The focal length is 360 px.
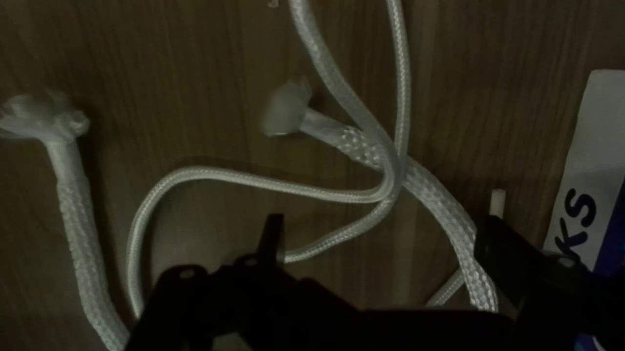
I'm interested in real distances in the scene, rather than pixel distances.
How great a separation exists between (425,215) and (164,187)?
139 millimetres

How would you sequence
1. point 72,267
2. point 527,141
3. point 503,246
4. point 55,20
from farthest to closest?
point 72,267 → point 527,141 → point 55,20 → point 503,246

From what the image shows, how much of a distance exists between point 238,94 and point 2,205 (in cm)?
14.1

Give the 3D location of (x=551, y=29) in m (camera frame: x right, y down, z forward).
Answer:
(0.108, -0.068, 0.164)

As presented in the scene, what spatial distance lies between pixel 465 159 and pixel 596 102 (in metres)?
0.061

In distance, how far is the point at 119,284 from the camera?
20.8 cm

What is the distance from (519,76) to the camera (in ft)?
0.562

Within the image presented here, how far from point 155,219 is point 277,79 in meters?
0.101

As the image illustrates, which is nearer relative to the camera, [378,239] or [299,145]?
[299,145]

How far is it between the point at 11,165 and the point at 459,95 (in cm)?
22.6

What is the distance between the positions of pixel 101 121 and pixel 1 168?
6.0 centimetres

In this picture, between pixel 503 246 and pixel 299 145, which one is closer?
pixel 503 246

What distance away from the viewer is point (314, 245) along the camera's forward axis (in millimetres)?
200

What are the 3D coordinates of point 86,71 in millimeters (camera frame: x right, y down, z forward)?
(-106, -49, 166)

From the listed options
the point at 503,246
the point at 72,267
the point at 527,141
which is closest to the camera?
the point at 503,246

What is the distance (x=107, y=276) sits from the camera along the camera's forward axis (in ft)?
0.673

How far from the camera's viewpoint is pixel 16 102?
0.492 ft

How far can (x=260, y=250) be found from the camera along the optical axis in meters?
0.126

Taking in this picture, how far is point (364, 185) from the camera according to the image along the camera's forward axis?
0.189 meters

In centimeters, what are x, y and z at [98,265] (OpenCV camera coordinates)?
(-11.8, 4.8, 19.5)

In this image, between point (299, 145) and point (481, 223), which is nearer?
point (481, 223)

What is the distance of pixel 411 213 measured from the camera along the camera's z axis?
196mm

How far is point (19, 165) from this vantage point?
7.16 inches
